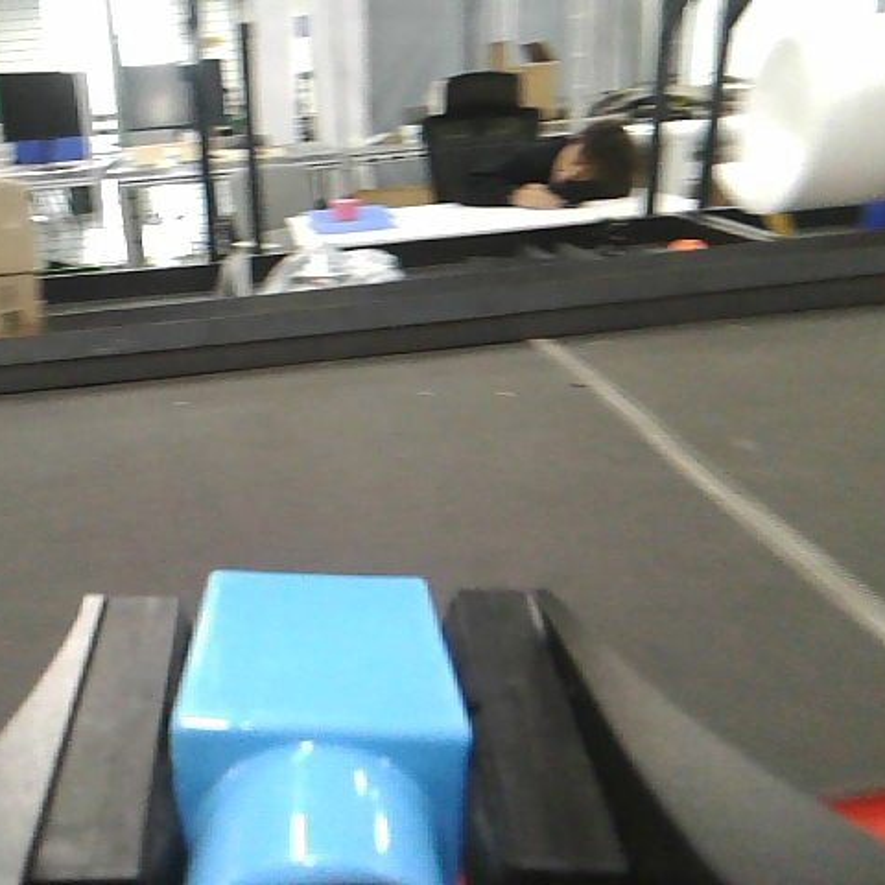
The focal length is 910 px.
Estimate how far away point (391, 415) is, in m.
1.010
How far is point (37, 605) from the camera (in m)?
0.699
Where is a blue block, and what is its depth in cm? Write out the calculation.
Pixel: (319, 723)
Opposite edges: (172, 728), (469, 728)
Size in pixels = 469 - 172 = 297 px
True size ≈ 2.8 cm
Depth = focal length · true size / size in pixels = 910 · 2.8 / 297 = 8.6 cm
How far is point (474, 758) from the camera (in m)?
0.087
